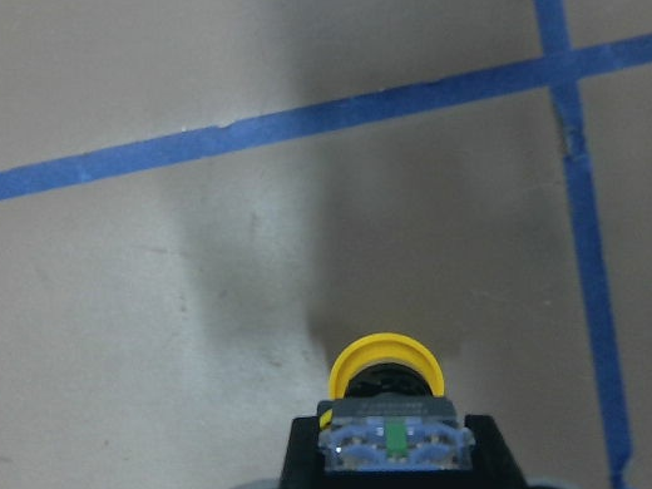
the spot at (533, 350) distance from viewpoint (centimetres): 21.2
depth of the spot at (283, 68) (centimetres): 20.2
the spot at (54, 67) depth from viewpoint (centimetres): 20.3
